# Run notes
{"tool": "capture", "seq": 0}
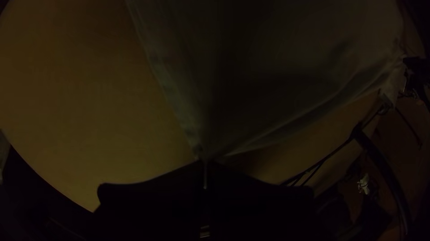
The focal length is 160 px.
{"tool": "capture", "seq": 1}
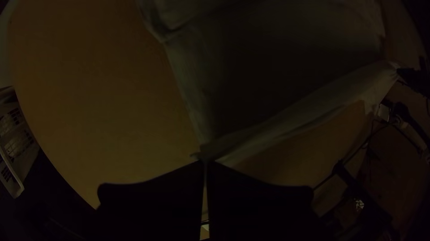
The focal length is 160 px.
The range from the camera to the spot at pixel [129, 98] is 169 millimetres.
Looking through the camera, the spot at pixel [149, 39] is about 146 millimetres away.
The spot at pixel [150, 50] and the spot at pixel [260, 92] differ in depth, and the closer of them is the spot at pixel [150, 50].
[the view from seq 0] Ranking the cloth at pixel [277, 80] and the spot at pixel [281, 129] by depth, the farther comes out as the spot at pixel [281, 129].
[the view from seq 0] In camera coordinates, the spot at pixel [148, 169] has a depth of 156 millimetres.
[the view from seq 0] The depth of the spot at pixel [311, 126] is 161 millimetres.
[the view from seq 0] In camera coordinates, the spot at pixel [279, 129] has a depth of 141 millimetres.
